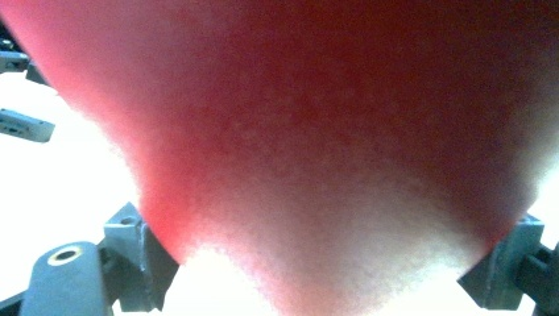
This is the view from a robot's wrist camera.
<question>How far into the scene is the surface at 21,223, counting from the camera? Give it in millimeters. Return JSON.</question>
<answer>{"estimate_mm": 215}</answer>
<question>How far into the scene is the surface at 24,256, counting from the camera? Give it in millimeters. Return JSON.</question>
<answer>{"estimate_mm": 195}</answer>
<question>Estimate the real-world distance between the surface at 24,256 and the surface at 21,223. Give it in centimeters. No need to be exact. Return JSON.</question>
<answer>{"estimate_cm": 3}</answer>
